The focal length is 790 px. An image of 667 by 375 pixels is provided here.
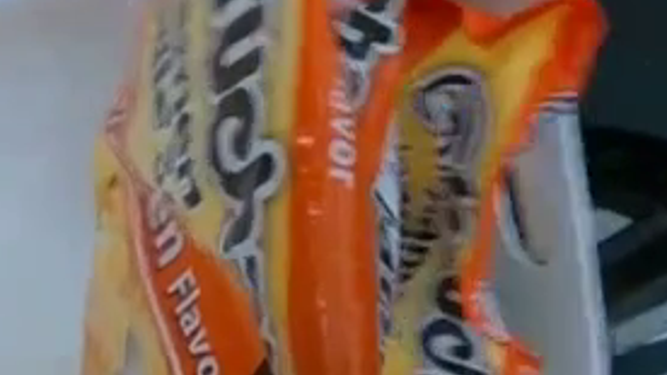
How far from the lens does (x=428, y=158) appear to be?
0.153m

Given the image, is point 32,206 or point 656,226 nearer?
point 32,206

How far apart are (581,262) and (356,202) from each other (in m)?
0.099

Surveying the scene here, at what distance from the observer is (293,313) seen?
0.085m

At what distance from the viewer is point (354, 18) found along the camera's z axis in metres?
0.099

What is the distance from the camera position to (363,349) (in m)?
0.084

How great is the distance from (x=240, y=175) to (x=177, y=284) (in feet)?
0.073

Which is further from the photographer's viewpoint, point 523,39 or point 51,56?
point 51,56

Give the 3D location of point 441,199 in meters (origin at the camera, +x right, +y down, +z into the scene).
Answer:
(0.020, 0.003, 0.152)

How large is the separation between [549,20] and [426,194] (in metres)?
0.038

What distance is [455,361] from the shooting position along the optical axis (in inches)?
6.02

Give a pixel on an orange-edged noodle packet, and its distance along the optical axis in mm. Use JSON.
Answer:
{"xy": [259, 177], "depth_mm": 92}

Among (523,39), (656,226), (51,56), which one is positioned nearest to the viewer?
(523,39)

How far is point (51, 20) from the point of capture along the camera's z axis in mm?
210

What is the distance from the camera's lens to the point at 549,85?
14.9 centimetres

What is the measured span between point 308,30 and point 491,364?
0.288ft

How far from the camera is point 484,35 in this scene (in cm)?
15.3

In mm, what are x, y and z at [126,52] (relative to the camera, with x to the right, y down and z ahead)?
(-58, -38, 216)
